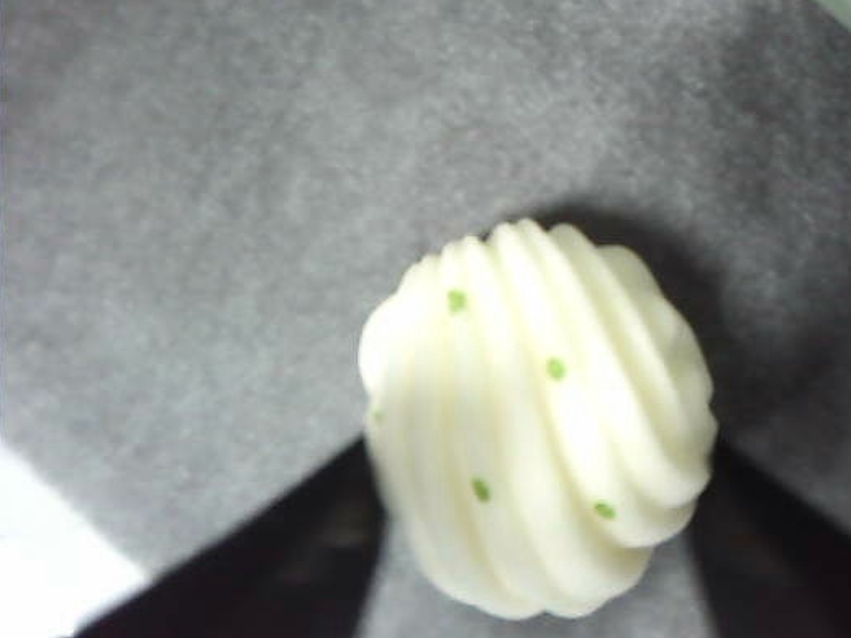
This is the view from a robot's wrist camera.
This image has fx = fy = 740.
Can you estimate how wide the ridged bun actually is?
[A] 80 millimeters
[B] 139 millimeters
[C] 47 millimeters
[D] 27 millimeters
Answer: [C] 47 millimeters
How far off is the ridged bun from whoever took this picture?
[A] 883 millimeters
[B] 415 millimeters
[C] 195 millimeters
[D] 92 millimeters
Answer: [D] 92 millimeters
